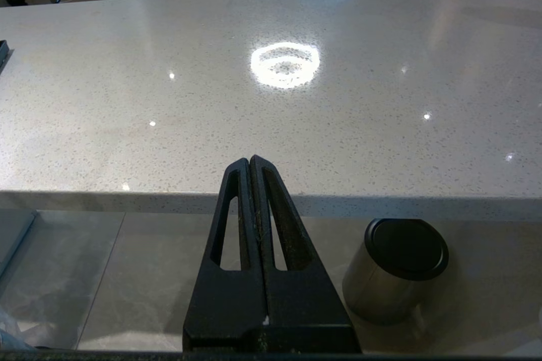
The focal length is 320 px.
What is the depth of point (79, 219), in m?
1.353
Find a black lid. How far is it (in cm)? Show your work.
Position in the image: (407, 249)
Edge pixels: (367, 249), (447, 249)
Apparent size = 447 - 367 = 80 px
Real size ≈ 19.8 cm
Depth = focal length * real size / apparent size = 320 * 19.8 / 80 = 79.2 cm
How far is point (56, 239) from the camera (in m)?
1.296
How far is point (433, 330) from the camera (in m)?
0.945
